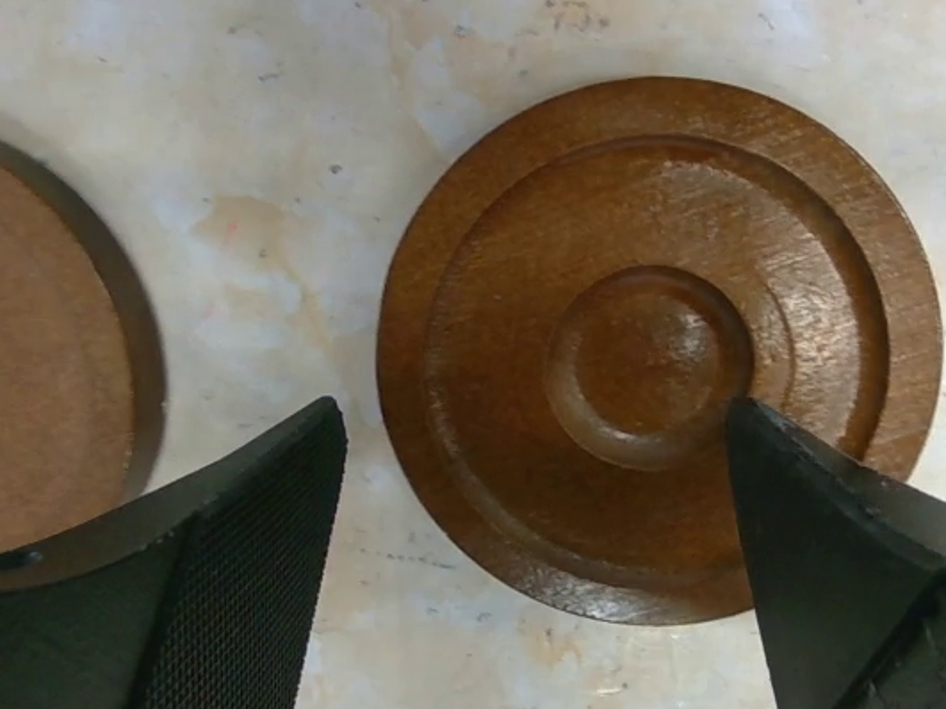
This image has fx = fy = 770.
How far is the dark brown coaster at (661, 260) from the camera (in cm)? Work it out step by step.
Real size ~ 10.9 cm
Opposite edges: (439, 520), (866, 164)
Size in pixels = sqrt((866 - 439)**2 + (520 - 164)**2) = 556 px
Distance from the camera = focal length * real size / size in pixels = 770 * 10.9 / 556 = 15.1 cm
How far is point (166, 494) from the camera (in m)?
0.097
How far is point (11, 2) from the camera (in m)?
0.160
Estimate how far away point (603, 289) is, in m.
0.154
